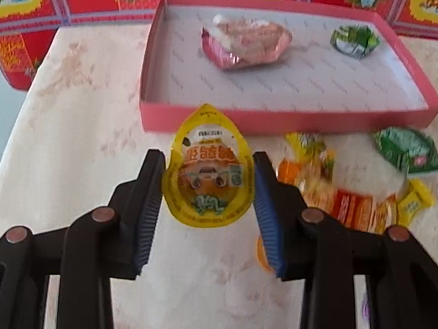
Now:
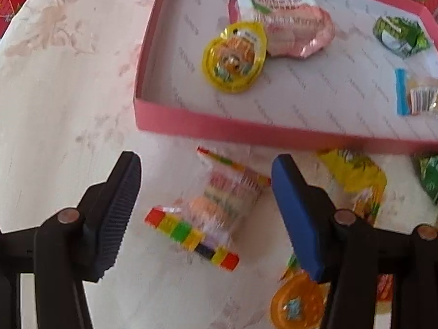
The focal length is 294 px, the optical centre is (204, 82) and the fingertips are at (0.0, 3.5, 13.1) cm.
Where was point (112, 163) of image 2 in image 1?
[137, 162]
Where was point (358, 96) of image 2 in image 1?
[318, 92]
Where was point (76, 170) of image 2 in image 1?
[103, 172]
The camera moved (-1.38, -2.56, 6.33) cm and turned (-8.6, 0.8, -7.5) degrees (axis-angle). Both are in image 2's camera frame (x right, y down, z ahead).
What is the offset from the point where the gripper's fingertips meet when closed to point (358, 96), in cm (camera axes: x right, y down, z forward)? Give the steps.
Match in image 1: (318, 92)
Lens distortion: too large to triangulate
Depth ~ 20.1 cm
Right of the camera ~ 11.7 cm
Down from the camera ~ 1.0 cm
Offset = (right, down, depth) - fingertips = (11.7, 1.0, 20.1) - (0.0, 3.5, 13.1) = (11.7, -2.5, 7.0) cm
Between the fingers? no
